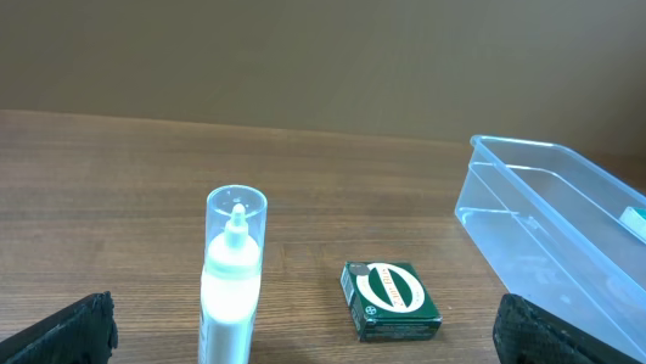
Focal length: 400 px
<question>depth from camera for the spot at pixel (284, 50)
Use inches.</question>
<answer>About 22.3 in</answer>
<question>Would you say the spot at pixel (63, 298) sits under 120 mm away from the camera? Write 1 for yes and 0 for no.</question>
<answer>0</answer>
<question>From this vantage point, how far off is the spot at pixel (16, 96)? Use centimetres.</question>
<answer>About 52.3 cm</answer>
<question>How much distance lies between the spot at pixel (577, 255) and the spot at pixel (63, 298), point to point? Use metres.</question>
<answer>About 0.387 m</answer>
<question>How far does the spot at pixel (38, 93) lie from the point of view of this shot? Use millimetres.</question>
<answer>About 527 mm</answer>
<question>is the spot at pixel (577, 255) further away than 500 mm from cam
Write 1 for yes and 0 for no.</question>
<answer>0</answer>
